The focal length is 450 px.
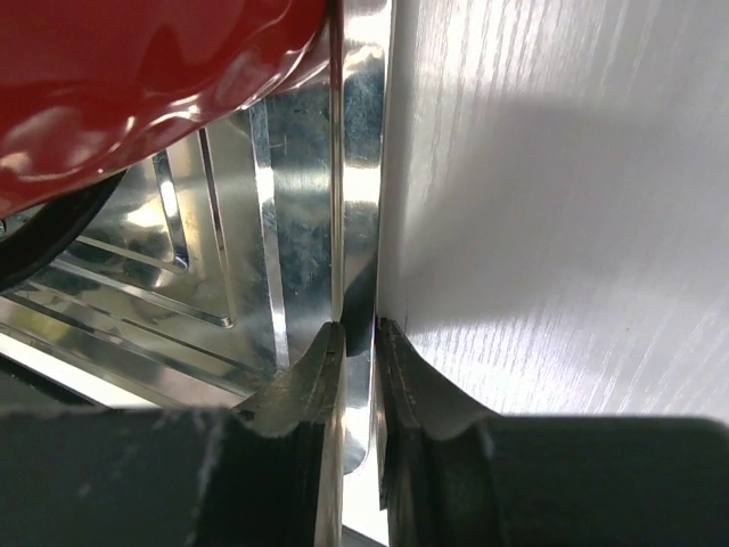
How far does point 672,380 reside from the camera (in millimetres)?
115

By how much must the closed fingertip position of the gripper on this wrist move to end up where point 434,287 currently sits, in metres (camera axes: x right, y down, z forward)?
(0.022, -0.015, -0.017)

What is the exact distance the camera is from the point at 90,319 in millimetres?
228

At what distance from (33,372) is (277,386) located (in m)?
0.33

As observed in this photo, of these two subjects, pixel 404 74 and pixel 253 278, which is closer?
pixel 404 74

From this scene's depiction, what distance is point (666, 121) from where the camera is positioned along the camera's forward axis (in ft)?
0.29

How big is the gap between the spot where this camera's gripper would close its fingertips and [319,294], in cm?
1.9

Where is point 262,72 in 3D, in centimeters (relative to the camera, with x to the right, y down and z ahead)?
(-2.4, -4.7, 10.1)

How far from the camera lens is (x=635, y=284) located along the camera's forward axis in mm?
107

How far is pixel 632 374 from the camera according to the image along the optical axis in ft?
0.39

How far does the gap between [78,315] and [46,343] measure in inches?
2.16

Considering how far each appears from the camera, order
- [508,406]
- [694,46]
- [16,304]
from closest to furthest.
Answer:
[694,46], [508,406], [16,304]

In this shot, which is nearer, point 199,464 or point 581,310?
point 199,464

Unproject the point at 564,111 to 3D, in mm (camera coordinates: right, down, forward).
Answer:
(43, -36, 95)

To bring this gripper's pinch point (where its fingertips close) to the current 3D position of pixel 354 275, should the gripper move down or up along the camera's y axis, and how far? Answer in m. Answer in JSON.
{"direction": "up", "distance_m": 0.019}

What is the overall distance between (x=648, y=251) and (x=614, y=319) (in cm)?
2.1

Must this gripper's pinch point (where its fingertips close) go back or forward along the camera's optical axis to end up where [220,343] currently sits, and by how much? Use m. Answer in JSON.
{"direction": "forward", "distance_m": 0.041}

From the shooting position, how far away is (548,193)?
0.344ft

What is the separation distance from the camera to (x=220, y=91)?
99 mm

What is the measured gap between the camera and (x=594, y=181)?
99 millimetres

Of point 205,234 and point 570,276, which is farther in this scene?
point 205,234

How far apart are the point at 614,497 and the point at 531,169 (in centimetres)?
8.7

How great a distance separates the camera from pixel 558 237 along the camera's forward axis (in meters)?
0.11

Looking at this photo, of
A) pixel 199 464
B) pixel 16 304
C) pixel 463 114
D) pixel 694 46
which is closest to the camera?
pixel 199 464

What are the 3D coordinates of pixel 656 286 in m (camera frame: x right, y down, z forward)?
(0.069, 0.002, 0.105)

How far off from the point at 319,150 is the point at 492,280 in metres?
0.06

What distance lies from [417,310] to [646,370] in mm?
64
